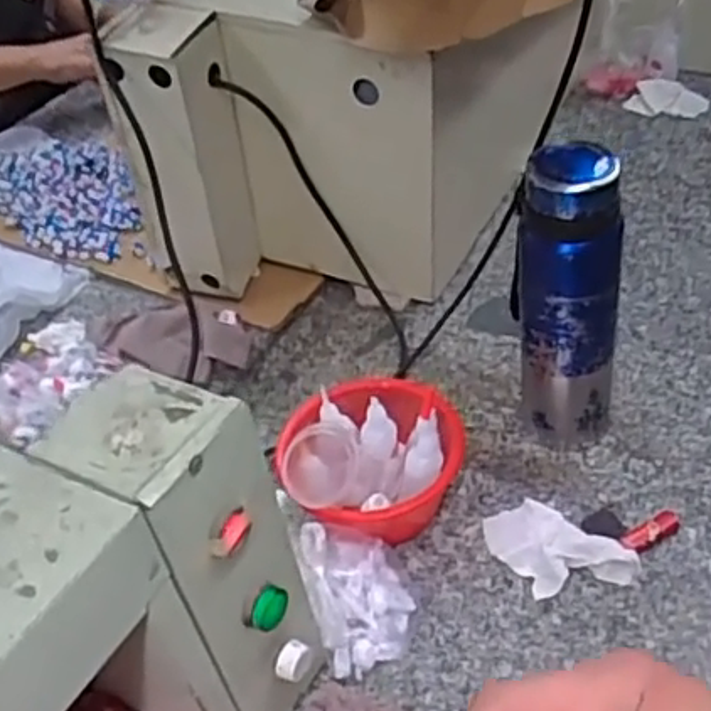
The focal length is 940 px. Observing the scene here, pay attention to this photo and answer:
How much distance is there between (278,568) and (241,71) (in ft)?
1.689

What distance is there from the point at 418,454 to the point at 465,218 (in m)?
0.544

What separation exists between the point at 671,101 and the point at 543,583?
30.32 inches

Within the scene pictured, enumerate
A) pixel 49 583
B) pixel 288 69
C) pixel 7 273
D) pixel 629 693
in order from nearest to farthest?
pixel 629 693, pixel 49 583, pixel 288 69, pixel 7 273

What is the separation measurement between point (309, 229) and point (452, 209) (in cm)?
26.5

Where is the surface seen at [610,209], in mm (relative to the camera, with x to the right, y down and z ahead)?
(186, -106, 671)

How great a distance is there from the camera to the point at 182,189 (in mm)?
947

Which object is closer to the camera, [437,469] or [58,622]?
[58,622]

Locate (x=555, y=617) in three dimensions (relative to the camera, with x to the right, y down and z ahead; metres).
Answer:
(0.155, 0.204, 0.712)

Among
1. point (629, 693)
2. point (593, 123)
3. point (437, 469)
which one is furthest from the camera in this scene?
point (593, 123)

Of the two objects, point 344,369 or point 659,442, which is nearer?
point 659,442

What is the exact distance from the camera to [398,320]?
0.999 metres

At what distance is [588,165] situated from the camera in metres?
0.669

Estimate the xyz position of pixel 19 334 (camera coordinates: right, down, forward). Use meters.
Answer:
(-0.356, -0.022, 1.047)

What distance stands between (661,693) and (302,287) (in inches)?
32.77

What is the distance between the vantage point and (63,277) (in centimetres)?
111.4

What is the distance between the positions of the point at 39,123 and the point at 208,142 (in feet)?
1.881

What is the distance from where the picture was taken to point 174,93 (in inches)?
34.11

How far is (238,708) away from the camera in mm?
622

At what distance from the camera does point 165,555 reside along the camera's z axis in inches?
19.80

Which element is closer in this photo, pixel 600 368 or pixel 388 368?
pixel 600 368

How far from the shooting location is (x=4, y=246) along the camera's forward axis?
3.835 feet

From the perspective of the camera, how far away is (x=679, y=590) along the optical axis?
0.711 m
